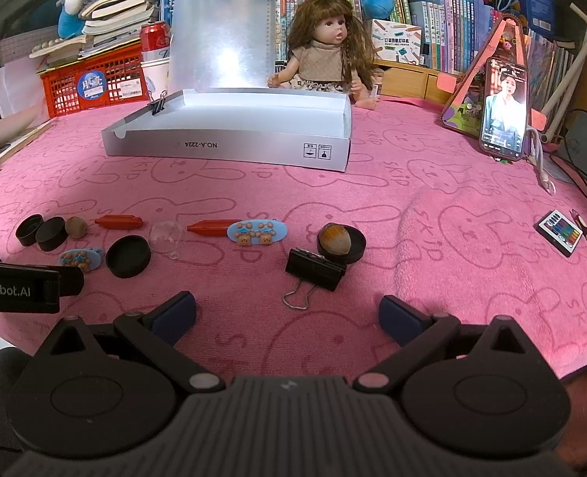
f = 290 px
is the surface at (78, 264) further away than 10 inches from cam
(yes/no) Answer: no
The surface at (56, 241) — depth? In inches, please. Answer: 7.1 inches
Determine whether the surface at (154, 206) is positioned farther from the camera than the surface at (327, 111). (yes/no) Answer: no
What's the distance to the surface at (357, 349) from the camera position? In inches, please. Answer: 5.6 inches
